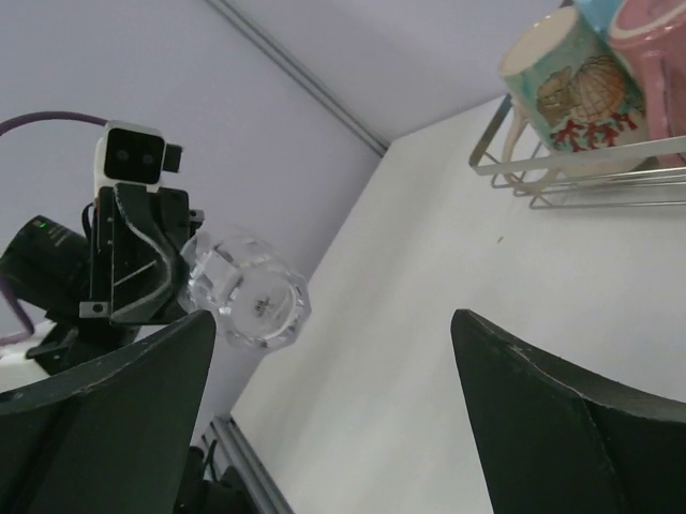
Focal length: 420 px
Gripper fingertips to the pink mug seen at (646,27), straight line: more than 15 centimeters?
Yes.

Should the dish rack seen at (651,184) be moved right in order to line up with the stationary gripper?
No.

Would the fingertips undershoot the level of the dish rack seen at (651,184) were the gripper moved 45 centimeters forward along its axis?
No.

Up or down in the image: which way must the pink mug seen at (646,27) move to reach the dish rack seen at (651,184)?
Down.

